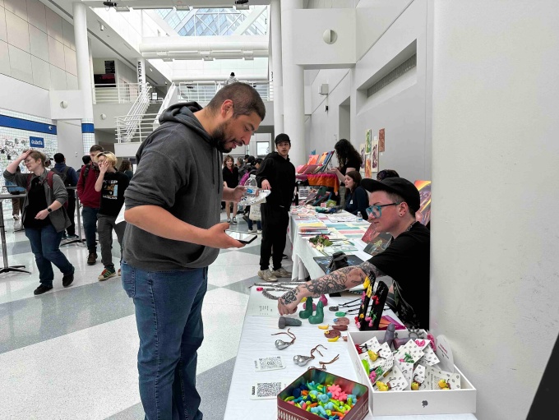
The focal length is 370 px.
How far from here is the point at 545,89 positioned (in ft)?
2.49

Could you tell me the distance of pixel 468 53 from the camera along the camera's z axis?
0.92m

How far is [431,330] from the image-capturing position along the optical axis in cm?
121

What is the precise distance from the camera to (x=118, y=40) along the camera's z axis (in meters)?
15.5

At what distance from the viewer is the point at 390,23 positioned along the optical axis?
4.12 metres

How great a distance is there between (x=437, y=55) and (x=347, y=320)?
994 mm

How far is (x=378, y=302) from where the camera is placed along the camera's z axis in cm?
135

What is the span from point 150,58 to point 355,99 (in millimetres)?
14975

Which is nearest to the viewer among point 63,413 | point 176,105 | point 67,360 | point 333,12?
point 176,105

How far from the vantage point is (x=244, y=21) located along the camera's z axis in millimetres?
20250

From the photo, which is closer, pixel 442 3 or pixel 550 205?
pixel 550 205

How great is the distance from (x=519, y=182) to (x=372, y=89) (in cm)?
502

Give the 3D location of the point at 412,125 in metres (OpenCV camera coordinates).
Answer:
(1.31, -0.83, 3.69)

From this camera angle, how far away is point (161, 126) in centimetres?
129

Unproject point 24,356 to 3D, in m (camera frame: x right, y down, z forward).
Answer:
(-1.83, 1.05, 2.68)

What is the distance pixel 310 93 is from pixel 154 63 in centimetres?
1152

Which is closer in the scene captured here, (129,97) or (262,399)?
(262,399)

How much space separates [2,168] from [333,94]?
8.59 metres

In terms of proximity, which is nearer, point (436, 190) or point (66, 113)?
point (436, 190)

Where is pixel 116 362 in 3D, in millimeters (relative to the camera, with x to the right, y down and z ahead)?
(-1111, 1035, 2547)

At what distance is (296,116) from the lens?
680 centimetres

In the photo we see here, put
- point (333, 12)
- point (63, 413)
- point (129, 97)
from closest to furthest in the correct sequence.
point (63, 413) → point (333, 12) → point (129, 97)

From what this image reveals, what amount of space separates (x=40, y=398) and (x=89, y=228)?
3305mm
